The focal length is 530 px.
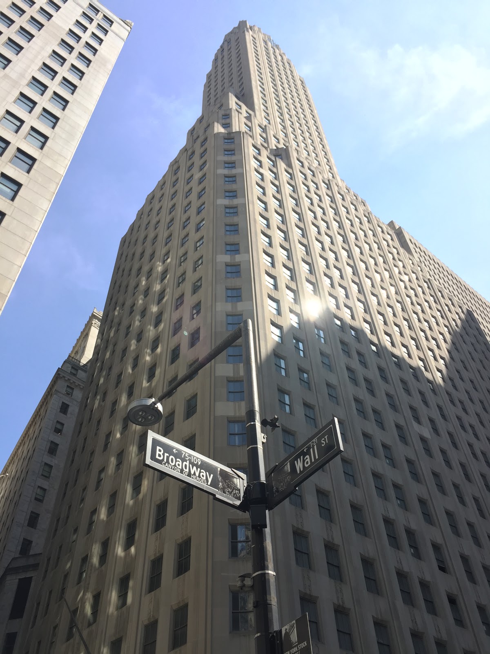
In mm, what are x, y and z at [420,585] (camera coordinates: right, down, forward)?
(12112, 17823, 36656)

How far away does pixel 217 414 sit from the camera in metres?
34.8

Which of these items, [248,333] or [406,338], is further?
[406,338]

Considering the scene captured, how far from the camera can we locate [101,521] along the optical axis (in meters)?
38.6

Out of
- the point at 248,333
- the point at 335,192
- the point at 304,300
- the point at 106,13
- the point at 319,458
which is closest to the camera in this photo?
the point at 319,458

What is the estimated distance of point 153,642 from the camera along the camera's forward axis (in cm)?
2780

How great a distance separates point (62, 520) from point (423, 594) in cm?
2982

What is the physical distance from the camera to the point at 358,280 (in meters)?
61.8

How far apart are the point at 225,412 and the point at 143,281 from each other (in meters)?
28.5

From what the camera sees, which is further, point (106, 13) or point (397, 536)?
point (106, 13)

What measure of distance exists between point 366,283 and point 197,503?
39537 mm

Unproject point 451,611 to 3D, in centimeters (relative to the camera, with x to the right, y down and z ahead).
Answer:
(1442, 1980, 3709)

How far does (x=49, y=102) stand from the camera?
1695 inches

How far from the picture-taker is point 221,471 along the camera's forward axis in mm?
10070

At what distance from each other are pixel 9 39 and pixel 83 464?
1456 inches

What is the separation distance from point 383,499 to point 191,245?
95.5 ft

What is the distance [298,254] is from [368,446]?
68.8ft

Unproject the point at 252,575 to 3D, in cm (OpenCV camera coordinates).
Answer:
(13, 436, 933)

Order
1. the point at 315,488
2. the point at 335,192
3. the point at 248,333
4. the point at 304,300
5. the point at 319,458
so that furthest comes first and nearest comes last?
the point at 335,192 → the point at 304,300 → the point at 315,488 → the point at 248,333 → the point at 319,458

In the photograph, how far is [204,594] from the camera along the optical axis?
26.6 meters

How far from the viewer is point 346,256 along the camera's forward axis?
6400 centimetres

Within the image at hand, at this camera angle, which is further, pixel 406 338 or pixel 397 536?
pixel 406 338

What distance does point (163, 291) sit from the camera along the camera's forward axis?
53000 millimetres
